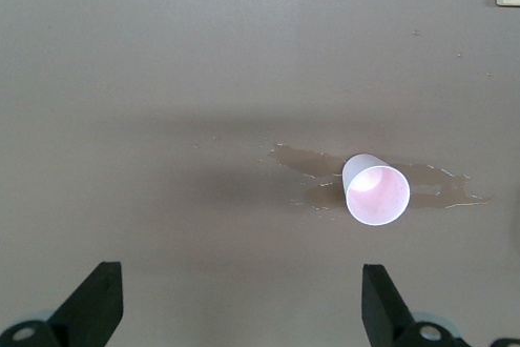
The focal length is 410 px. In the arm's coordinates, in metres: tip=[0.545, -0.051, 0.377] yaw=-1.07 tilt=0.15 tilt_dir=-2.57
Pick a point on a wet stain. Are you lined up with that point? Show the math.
Wet stain: pixel (309, 167)
Spot straight below the gripper: (258, 98)
Gap right in the image ≈ 0.068 m
Gap up in the image ≈ -0.097 m
Image right, in the arm's axes = (cos(yaw), sin(yaw)) = (cos(-1.07), sin(-1.07)) = (0.480, -0.877)
Image up, in the arm's axes = (-sin(yaw), cos(yaw)) = (0.877, 0.480)
Move = gap right * image right + gap up * image up = 0.068 * (0.480, -0.877) + (-0.097) * (0.877, 0.480) = (-0.052, -0.106) m
Target = tip + move = (0.545, -0.051) + (-0.052, -0.106) = (0.493, -0.157) m
Length of the move = sqrt((-0.052)^2 + (-0.106)^2) = 0.118 m
Lined up (within 0.02 m)? 0.118 >= 0.02, so no
